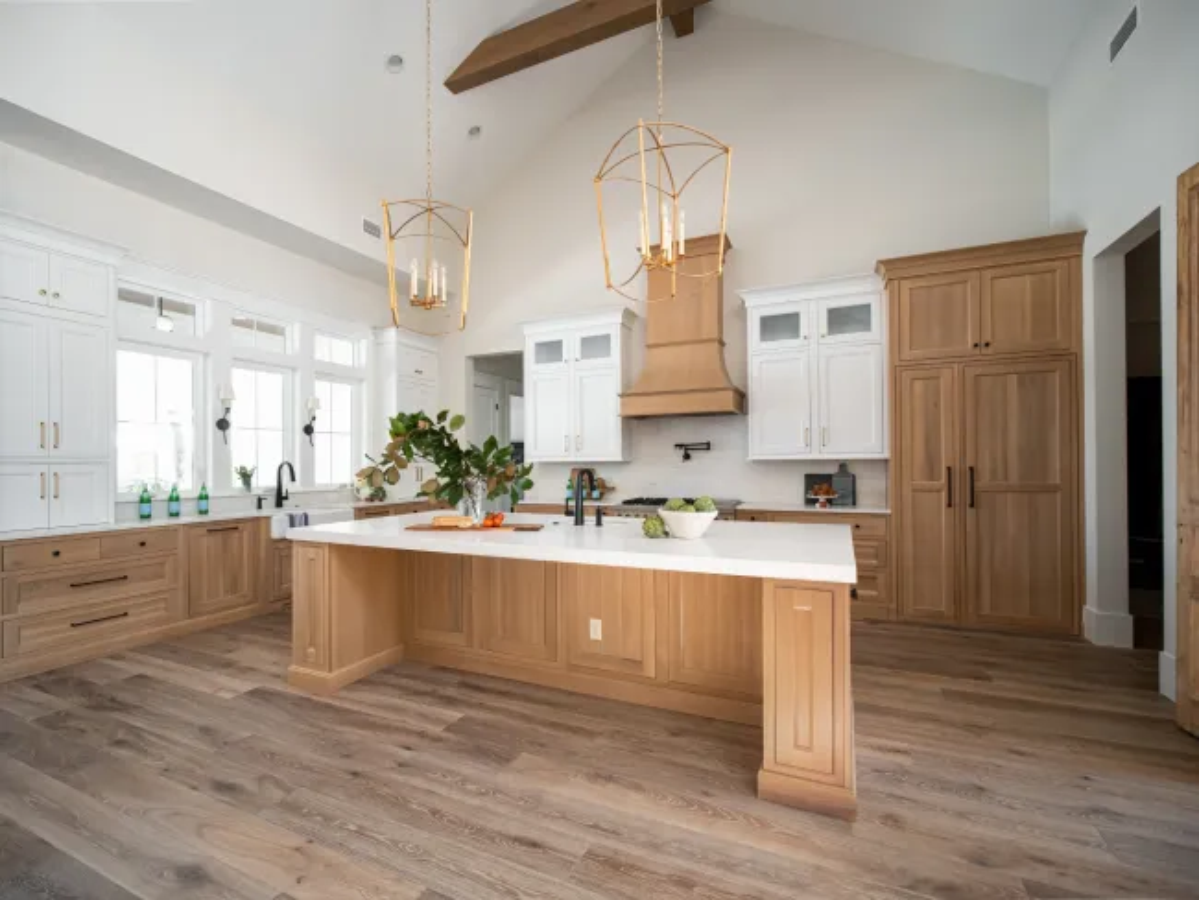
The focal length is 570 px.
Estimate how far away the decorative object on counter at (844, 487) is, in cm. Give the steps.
Edge pixels: (844, 461), (845, 507)
Real size ≈ 39.1 cm
Apparent size = √((845 - 844)² + (507 - 461)²) = 46 px
Depth = focal length × real size / apparent size = 570 × 39.1 / 46 = 484.5 cm
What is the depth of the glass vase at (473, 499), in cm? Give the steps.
Edge pixels: (473, 478), (473, 525)
Real size ≈ 23.9 cm
Apparent size = 525 - 478 = 47 px
Depth = focal length × real size / apparent size = 570 × 23.9 / 47 = 289.9 cm
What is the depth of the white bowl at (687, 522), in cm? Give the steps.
Edge pixels: (658, 513), (717, 515)
Real size ≈ 24.5 cm
Apparent size = √((717 - 658)² + (515 - 513)²) = 59 px
Depth = focal length × real size / apparent size = 570 × 24.5 / 59 = 236.7 cm
